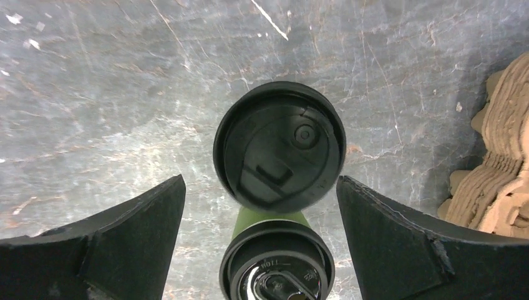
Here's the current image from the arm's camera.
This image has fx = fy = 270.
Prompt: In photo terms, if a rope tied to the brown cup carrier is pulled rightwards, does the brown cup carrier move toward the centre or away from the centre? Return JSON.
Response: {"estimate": "away from the centre"}

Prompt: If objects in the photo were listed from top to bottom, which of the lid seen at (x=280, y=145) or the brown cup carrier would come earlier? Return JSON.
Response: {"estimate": "the lid"}

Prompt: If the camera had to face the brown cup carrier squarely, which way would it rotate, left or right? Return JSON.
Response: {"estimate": "right"}

